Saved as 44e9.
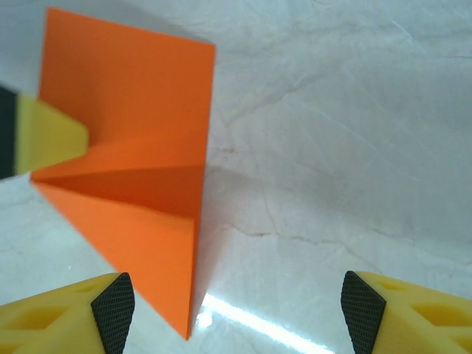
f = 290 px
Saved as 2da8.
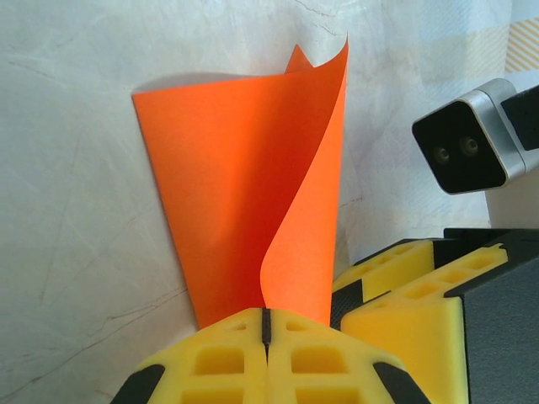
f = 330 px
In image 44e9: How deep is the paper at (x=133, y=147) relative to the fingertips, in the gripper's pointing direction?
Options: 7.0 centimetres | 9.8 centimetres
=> 9.8 centimetres
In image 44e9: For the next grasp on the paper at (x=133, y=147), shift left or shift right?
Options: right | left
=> left
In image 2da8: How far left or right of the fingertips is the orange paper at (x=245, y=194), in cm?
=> Left: 0.6 centimetres.
